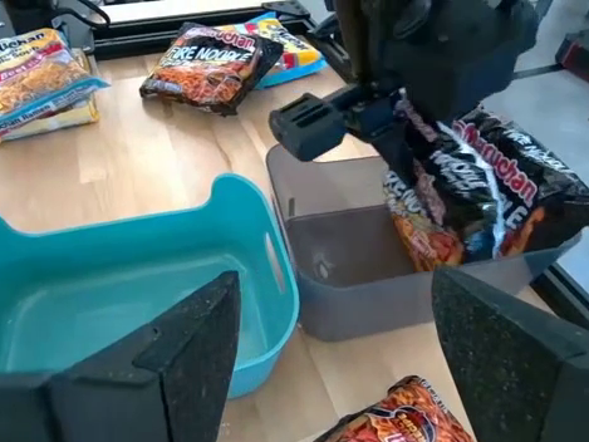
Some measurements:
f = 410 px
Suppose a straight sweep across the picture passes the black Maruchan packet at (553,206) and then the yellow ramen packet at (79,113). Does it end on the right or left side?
Left
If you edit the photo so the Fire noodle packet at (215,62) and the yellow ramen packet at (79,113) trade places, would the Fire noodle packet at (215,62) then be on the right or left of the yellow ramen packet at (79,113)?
Left
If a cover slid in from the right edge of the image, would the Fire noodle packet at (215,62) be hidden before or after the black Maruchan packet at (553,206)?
After
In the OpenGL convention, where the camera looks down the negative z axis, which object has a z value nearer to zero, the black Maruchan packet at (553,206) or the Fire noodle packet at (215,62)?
The black Maruchan packet
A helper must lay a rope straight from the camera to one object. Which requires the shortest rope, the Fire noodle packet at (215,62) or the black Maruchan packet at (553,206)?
The black Maruchan packet
